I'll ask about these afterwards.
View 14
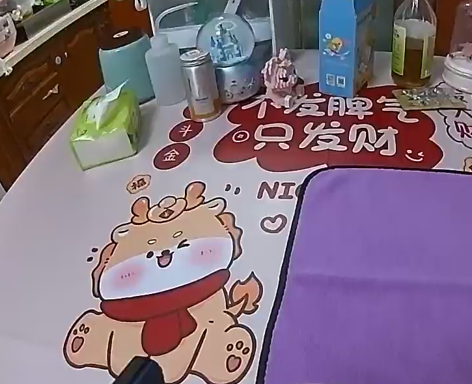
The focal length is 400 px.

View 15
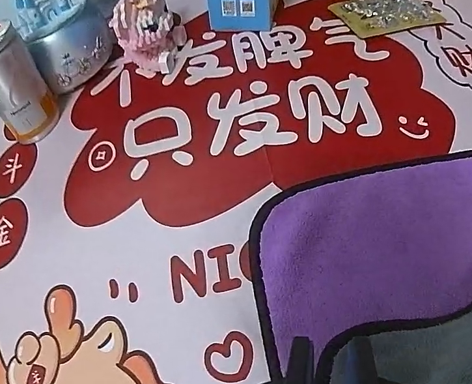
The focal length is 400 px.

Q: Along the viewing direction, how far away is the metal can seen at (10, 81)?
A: 297 mm
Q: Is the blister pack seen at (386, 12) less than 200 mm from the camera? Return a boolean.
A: false
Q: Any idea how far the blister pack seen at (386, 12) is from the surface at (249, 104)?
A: 196 mm
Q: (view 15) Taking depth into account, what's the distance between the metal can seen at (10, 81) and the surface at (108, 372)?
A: 246 mm
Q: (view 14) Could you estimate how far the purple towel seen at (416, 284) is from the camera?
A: 354 mm
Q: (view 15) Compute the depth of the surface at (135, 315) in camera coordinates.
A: 244 mm
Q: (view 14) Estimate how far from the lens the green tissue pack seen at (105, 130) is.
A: 591 mm
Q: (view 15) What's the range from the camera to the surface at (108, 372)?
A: 225 mm
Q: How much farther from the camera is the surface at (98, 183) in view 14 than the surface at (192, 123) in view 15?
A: 260 mm
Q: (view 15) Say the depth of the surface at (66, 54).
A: 337 mm
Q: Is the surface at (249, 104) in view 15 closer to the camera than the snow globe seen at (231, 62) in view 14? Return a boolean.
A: true
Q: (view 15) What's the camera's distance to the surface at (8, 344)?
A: 245 mm
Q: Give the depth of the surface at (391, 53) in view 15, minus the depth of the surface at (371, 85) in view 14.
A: -328 mm
